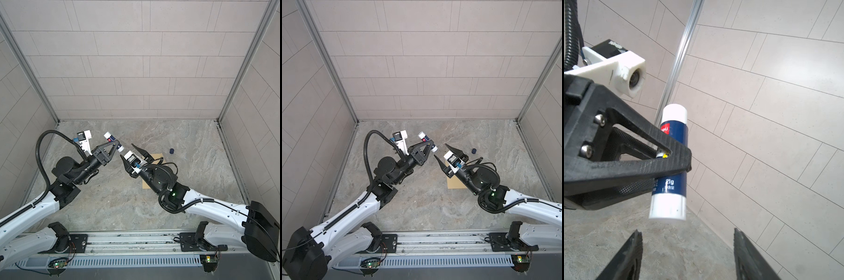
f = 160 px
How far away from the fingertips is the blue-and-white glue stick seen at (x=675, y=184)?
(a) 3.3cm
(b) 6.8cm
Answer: a
